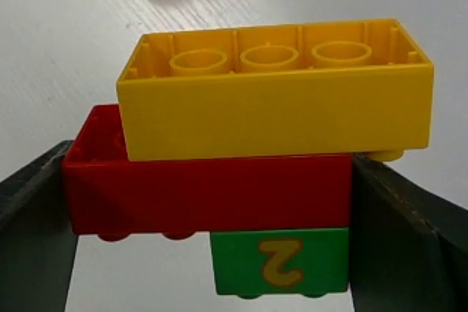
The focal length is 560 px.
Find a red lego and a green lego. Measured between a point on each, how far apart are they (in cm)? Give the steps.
Red lego: at (119, 196), depth ≈ 12.3 cm
Green lego: at (305, 260), depth ≈ 12.6 cm
Difference across the image ≈ 4.4 cm
Depth difference = 12.6 - 12.3 = 0.3 cm
Distance = √(difference across the image² + depth difference²) = √(4.4² + 0.3²) = 4.4 cm
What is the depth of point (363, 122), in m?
0.113
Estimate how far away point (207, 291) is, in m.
0.309
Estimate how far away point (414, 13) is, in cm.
36.9
